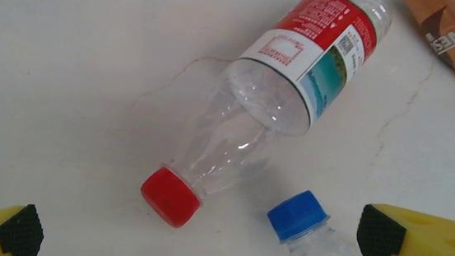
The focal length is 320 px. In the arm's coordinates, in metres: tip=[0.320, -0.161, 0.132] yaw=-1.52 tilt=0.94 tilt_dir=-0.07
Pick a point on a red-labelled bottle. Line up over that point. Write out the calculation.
Red-labelled bottle: pixel (299, 68)
Spot straight below the gripper: (167, 247)
Gap right in the picture ~ 0.072 m
Gap up in the picture ~ 0.095 m
Picture right, in the arm's axes = (cos(yaw), sin(yaw)) = (cos(-1.52), sin(-1.52)) = (0.051, -0.999)
Picture up, in the arm's axes = (-sin(yaw), cos(yaw)) = (0.999, 0.051)
Move = gap right * picture right + gap up * picture up = 0.072 * (0.051, -0.999) + 0.095 * (0.999, 0.051) = (0.099, -0.067) m
Target = tip + move = (0.320, -0.161) + (0.099, -0.067) = (0.419, -0.228) m
Length of the move = sqrt(0.099**2 + (-0.067)**2) = 0.120 m
Lined up to begin with (within 0.02 m)? 0.120 >= 0.02, so no
